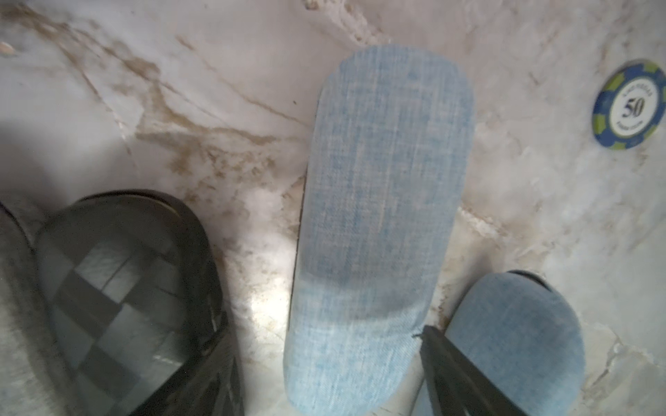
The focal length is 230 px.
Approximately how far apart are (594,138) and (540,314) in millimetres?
101

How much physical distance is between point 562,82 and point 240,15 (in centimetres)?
15.7

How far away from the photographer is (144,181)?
0.356ft

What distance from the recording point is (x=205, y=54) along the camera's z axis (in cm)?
9.9

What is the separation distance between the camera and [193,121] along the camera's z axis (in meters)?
0.105

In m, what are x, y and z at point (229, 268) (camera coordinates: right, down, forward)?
(-0.052, 0.030, 0.123)

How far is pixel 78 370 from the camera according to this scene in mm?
89

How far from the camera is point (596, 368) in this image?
17.3 cm

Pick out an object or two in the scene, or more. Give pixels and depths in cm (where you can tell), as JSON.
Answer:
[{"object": "black case", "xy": [125, 280], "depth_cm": 8.8}, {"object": "light blue case", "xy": [382, 202]}]

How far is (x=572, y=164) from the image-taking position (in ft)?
0.426

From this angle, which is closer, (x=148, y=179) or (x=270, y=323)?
(x=148, y=179)

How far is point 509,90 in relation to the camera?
4.57 inches

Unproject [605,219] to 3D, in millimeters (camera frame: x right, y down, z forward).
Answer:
(168, 7, 141)

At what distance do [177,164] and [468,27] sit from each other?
0.146 m

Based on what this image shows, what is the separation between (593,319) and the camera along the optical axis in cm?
16.0

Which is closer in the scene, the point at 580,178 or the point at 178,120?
the point at 178,120

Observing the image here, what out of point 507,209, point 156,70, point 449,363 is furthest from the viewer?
point 507,209

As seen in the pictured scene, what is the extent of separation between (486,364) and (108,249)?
0.544 ft
